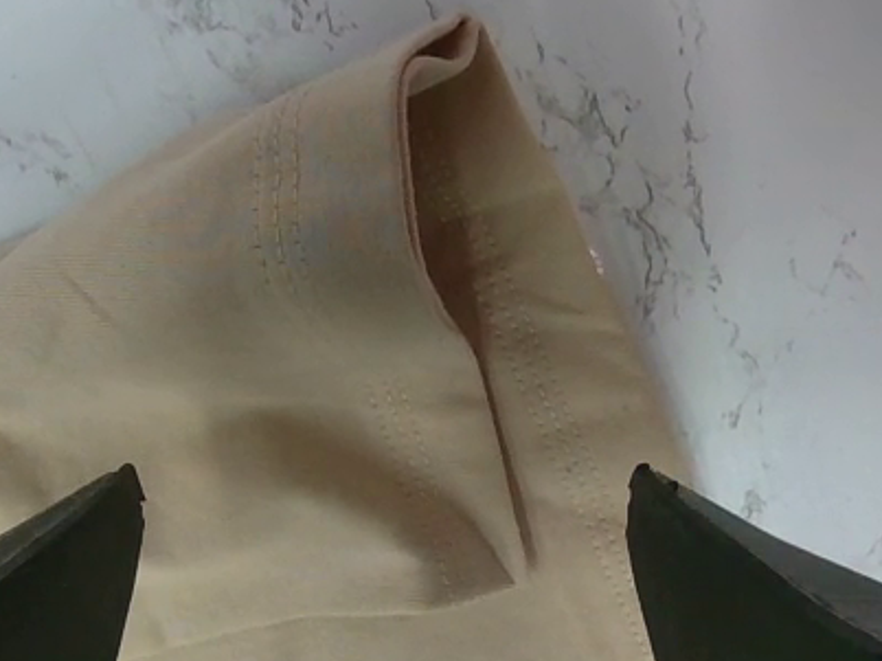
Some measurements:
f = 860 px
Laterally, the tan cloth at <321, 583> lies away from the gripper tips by 1.4 cm to the left.
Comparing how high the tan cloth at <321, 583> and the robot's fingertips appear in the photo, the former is lower.
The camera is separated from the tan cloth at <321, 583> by 19.0 cm.
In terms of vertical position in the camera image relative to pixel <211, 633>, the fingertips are further up.
